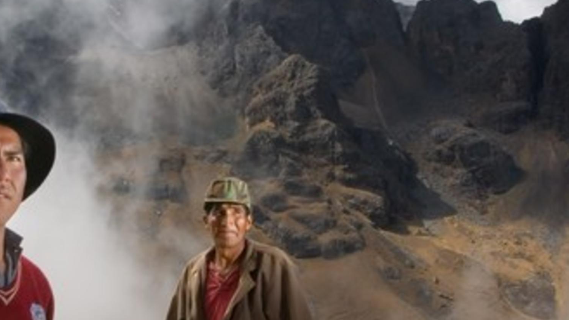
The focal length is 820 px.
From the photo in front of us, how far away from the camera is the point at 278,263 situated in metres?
5.32

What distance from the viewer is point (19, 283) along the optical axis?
265 cm

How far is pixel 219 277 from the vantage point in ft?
17.6

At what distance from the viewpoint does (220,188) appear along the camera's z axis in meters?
5.45

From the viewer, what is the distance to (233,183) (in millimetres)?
5429

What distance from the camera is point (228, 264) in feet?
17.7

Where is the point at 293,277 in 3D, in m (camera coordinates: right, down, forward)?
(0.05, 0.75, 5.24)

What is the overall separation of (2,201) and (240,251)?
115 inches

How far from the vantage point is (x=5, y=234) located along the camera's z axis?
2.72 metres

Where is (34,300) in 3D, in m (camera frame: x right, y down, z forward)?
(-0.86, 0.49, 2.75)

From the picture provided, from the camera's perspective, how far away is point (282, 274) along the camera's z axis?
5.24 metres

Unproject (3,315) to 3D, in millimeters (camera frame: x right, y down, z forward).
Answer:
(-877, 487, 2471)

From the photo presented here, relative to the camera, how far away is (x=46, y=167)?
117 inches

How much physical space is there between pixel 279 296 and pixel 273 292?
0.05 metres

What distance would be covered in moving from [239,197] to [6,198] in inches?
114
